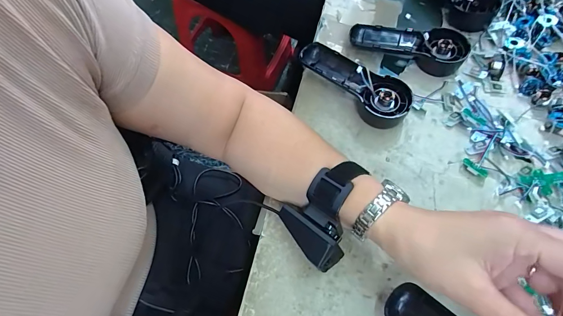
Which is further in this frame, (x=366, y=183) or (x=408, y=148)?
(x=408, y=148)

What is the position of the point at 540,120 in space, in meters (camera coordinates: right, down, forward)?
(0.318, -0.046, 0.399)

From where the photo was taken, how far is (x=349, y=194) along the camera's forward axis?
0.910 ft

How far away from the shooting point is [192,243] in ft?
1.391

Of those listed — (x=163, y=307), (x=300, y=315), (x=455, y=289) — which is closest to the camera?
(x=455, y=289)

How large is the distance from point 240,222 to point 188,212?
6.9 cm

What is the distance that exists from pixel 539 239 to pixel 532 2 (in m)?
0.435

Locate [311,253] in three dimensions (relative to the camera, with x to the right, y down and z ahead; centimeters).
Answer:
(2.7, 8.6, 29.4)

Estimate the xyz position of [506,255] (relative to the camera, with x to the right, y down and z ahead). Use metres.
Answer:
(0.153, 0.066, 0.221)

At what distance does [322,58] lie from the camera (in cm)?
42.1

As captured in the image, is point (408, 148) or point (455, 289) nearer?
point (455, 289)

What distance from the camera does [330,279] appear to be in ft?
1.063

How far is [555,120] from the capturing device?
39.4cm

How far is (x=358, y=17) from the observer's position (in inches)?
19.38

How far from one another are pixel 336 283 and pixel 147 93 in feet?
0.807

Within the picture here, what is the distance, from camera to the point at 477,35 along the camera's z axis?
18.29 inches

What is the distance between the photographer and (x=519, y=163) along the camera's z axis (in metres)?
0.373

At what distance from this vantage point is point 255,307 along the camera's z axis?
0.315 meters

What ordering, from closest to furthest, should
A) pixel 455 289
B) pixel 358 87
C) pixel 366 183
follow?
pixel 455 289 < pixel 366 183 < pixel 358 87

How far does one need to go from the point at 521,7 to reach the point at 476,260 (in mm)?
444

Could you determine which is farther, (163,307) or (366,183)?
(163,307)

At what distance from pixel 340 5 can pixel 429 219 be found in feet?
1.243

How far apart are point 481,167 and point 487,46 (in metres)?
0.198
